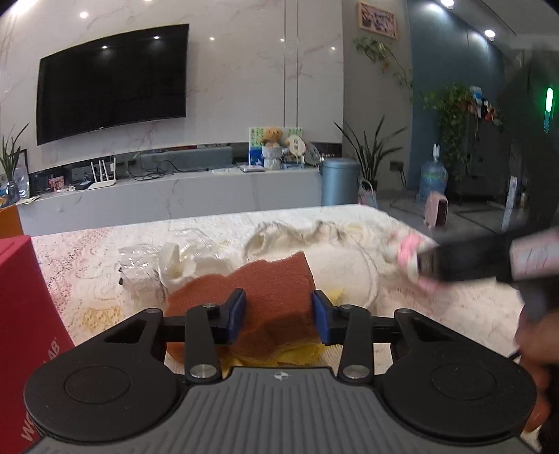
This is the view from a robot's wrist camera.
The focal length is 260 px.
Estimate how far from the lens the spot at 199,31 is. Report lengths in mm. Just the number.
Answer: 1288
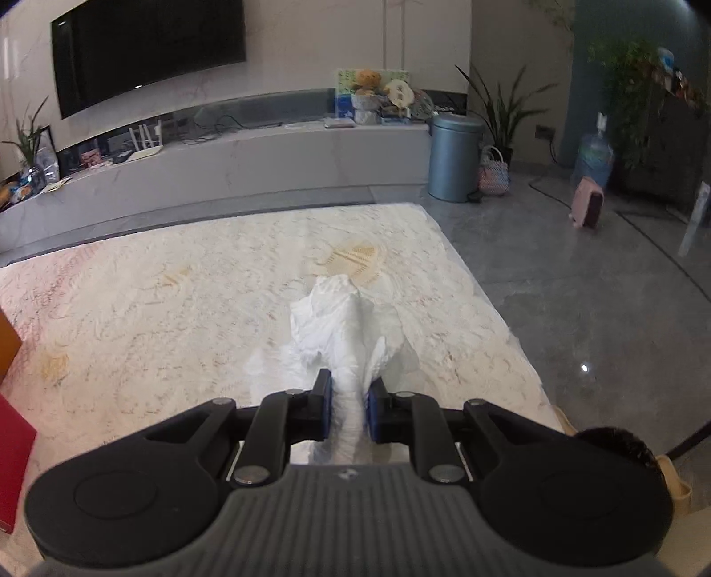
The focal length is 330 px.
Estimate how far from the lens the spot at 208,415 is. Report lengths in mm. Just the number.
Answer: 75
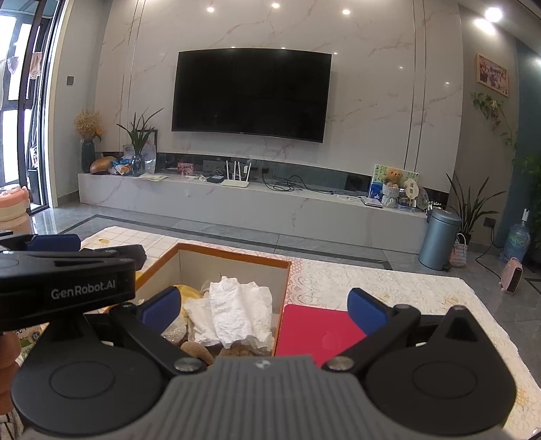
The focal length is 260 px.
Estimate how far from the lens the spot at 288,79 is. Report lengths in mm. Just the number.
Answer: 1601
